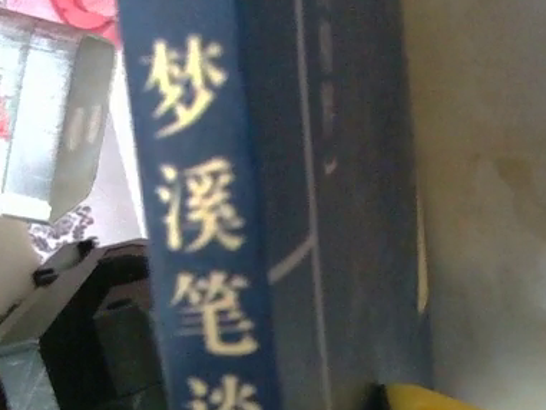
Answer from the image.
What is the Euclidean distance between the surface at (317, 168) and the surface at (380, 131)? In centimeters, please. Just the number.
4.0

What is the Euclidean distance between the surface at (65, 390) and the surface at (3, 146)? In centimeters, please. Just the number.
5.2

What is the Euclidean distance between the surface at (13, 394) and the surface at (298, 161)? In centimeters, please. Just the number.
9.0

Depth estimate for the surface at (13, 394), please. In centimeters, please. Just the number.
11.4

